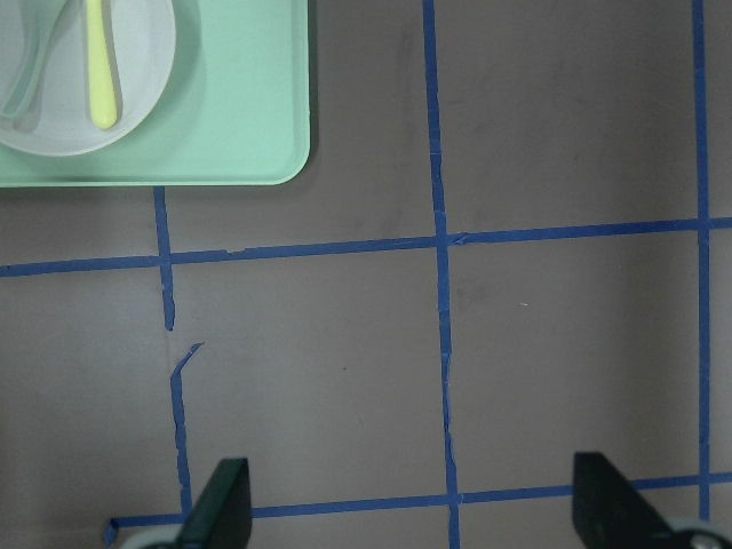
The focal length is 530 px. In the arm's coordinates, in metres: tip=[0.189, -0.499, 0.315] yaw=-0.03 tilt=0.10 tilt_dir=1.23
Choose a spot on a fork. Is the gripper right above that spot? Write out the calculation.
Fork: at (101, 56)
Going straight down, the gripper lands at: (375, 336)
Gap right in the image: about -0.225 m
Gap up in the image: about 0.243 m
Image right, in the arm's axes = (cos(yaw), sin(yaw)) = (cos(-0.03), sin(-0.03)) = (1.000, -0.030)
Image up, in the arm's axes = (-sin(yaw), cos(yaw)) = (0.030, 1.000)
Move = gap right * image right + gap up * image up = -0.225 * (1.000, -0.030) + 0.243 * (0.030, 1.000) = (-0.218, 0.250) m
Goal = tip + move = (0.189, -0.499) + (-0.218, 0.250) = (-0.029, -0.249) m
Length of the move = sqrt((-0.218)^2 + 0.250^2) = 0.332 m
Lined up (within 0.02 m)? 0.332 >= 0.02, so no
